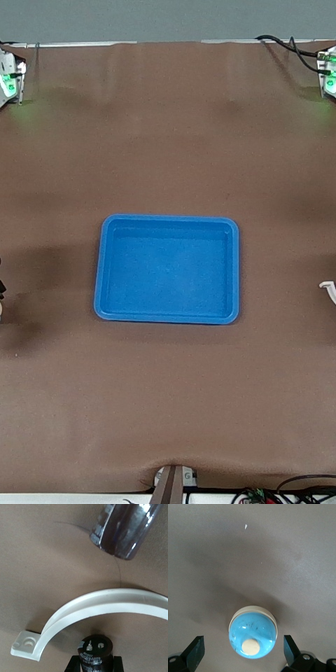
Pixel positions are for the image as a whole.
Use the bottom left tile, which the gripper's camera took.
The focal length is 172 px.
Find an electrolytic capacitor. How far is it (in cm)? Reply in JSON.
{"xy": [95, 663], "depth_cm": 13.5}
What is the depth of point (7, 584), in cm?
13.7
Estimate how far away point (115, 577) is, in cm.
12.9
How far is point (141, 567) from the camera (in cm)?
12.4
